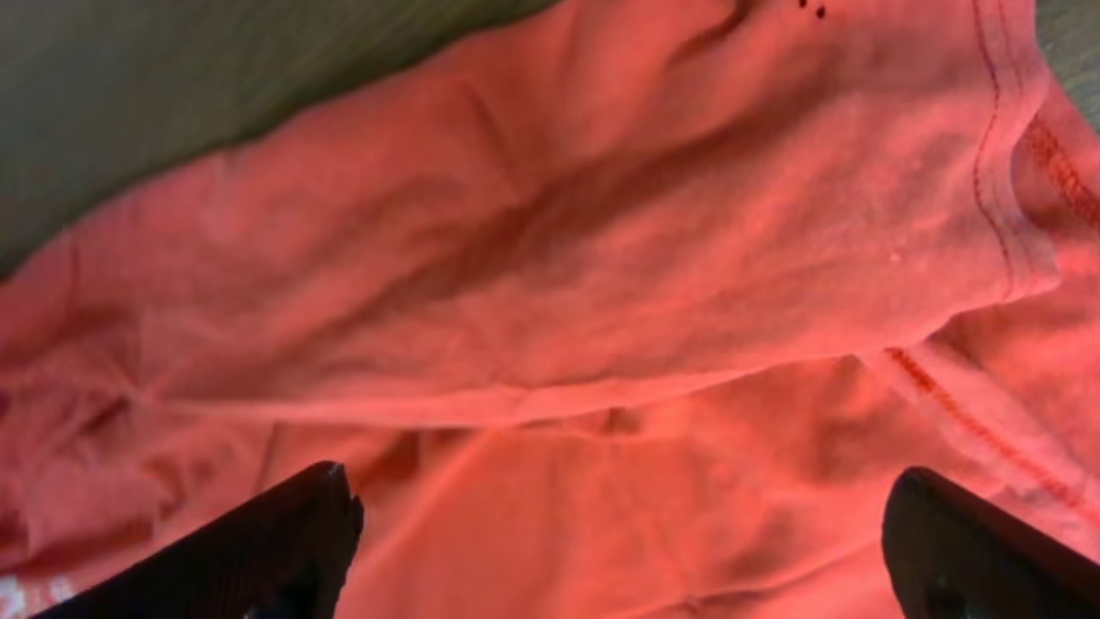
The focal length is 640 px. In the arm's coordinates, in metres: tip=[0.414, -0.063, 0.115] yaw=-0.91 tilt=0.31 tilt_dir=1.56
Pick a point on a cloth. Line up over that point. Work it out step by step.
Cloth: pixel (718, 254)
Spot straight below the gripper: (709, 292)
Gap right in the picture ~ 0.002 m
Gap up in the picture ~ 0.012 m
Picture right, in the arm's axes = (cos(yaw), sin(yaw)) = (cos(-0.91), sin(-0.91)) = (0.614, -0.790)
Picture up, in the arm's axes = (-sin(yaw), cos(yaw)) = (0.790, 0.614)
Move = gap right * picture right + gap up * picture up = 0.002 * (0.614, -0.790) + 0.012 * (0.790, 0.614) = (0.011, 0.006) m
Goal = tip + move = (0.414, -0.063) + (0.011, 0.006) = (0.425, -0.057) m
Length of the move = sqrt(0.011**2 + 0.006**2) = 0.013 m
Lined up already (within 0.02 m)? 0.013 < 0.02, so yes
